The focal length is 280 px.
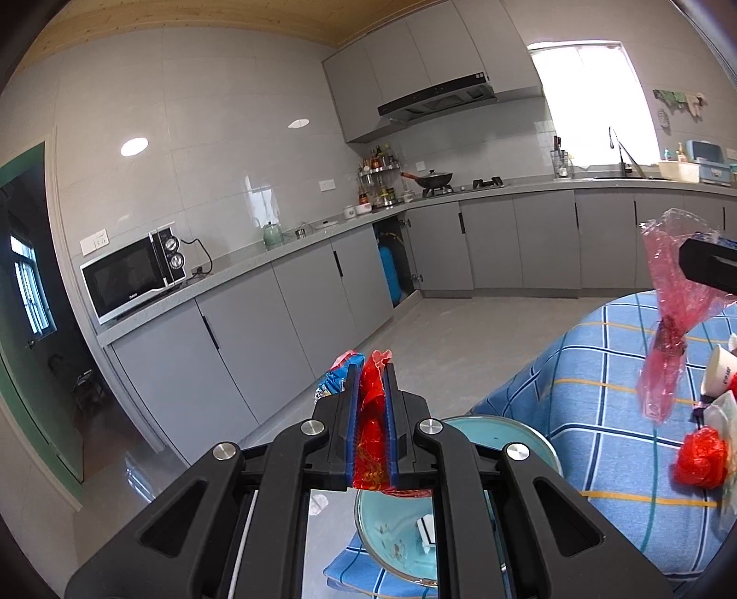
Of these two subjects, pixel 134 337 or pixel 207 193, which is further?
pixel 207 193

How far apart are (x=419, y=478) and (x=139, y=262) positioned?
49.80 inches

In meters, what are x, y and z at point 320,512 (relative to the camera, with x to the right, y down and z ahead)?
(-0.171, 0.739, 0.794)

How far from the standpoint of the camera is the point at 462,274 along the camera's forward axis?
208.7 centimetres

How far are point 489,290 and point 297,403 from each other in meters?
1.56

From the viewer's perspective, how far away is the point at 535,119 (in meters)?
1.66

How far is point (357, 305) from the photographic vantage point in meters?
1.73

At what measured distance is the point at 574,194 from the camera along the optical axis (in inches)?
53.01

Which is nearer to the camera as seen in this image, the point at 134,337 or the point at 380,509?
the point at 380,509

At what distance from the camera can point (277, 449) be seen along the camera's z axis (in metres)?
0.07

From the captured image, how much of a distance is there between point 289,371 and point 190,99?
6.189 ft

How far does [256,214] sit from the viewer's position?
177.1cm

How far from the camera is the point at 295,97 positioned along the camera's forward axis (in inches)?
75.25

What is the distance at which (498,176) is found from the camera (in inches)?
81.57

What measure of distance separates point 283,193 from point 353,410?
2128 mm

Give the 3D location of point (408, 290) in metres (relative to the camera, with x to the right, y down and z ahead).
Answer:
(0.327, -0.104, 2.383)

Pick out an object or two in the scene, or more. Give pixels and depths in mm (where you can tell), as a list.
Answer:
- red crumpled ball [698, 461]
- microwave [134, 272]: 860 mm
- teal bowl [502, 436]: 310 mm
- blue plaid cloth [590, 369]: 302 mm

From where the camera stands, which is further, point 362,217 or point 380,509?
point 362,217
